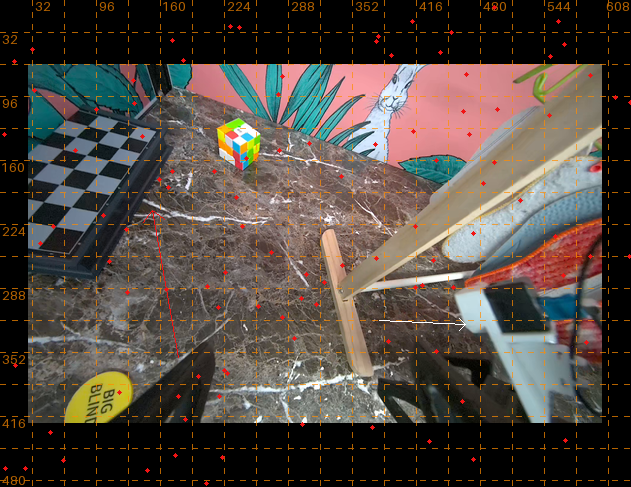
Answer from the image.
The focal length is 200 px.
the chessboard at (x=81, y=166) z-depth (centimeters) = 27.4
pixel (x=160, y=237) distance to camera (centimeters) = 29.5
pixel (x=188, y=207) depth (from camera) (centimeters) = 33.2
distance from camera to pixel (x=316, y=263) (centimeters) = 35.1
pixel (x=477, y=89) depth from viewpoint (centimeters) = 45.3
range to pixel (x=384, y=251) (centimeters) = 22.6
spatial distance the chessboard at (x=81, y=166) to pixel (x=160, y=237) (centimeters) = 13.1
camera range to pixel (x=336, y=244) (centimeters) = 36.9
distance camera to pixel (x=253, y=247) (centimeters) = 33.0
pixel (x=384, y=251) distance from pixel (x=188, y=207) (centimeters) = 30.7
